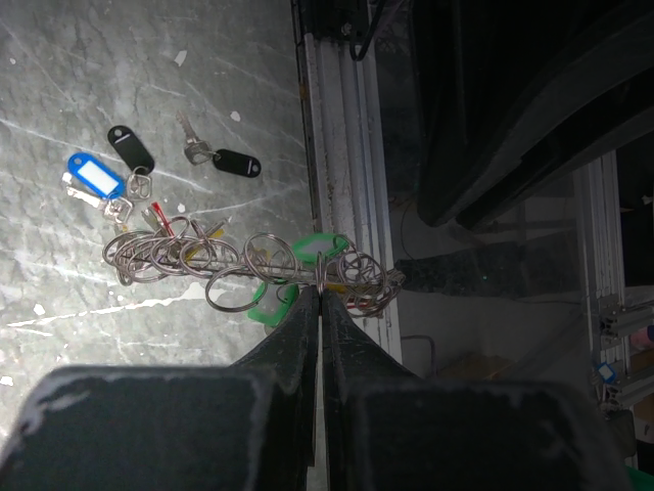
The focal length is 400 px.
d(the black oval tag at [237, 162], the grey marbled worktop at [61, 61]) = 165 mm
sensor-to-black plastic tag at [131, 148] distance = 354 mm
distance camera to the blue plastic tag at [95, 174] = 340 mm
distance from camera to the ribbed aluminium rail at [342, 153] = 453 mm
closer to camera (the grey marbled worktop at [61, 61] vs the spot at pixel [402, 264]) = the grey marbled worktop at [61, 61]
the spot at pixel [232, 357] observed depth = 396 mm
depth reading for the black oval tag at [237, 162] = 395 mm
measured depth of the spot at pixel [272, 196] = 415 mm
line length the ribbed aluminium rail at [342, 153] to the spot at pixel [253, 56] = 137 mm
